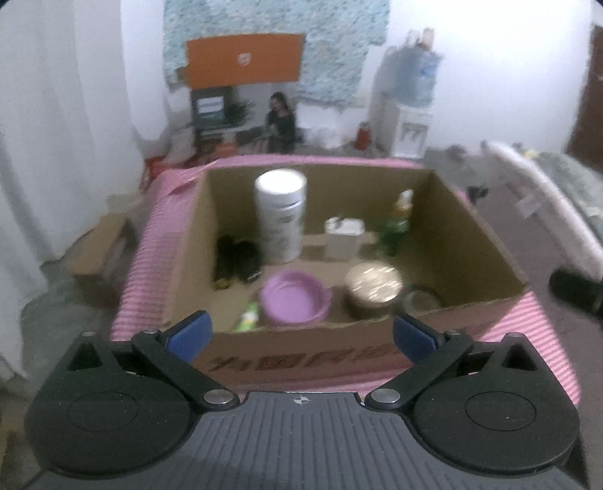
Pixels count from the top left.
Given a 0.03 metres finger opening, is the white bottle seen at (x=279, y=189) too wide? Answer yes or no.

yes

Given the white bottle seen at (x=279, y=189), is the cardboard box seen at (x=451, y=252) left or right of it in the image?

right

